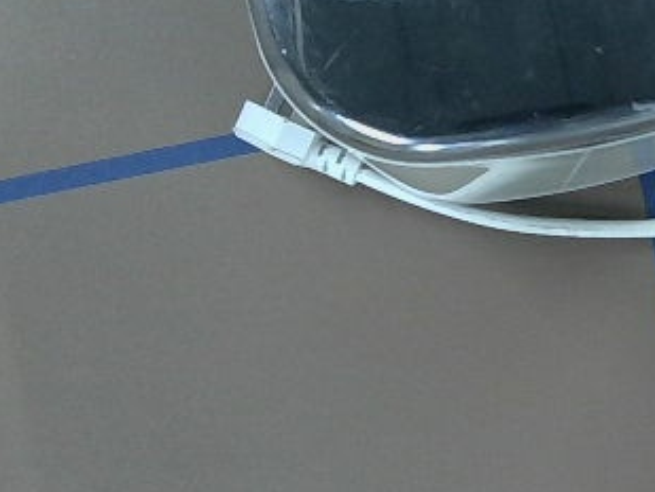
The photo places point [98, 232] at a depth of 430 mm.
Measured in 3D, the distance from point [509, 81] to point [98, 232] is 253 mm.
The camera is separated from point [509, 81] by 221 mm.
The photo places point [484, 473] at a depth of 398 mm.
In camera coordinates, point [43, 179] has a depth of 436 mm.
The depth of point [34, 334] is 434 mm.
The distance from the camera to point [140, 486] comes out to 424 mm.
The z-distance from the camera to point [444, 414] is 401 mm.
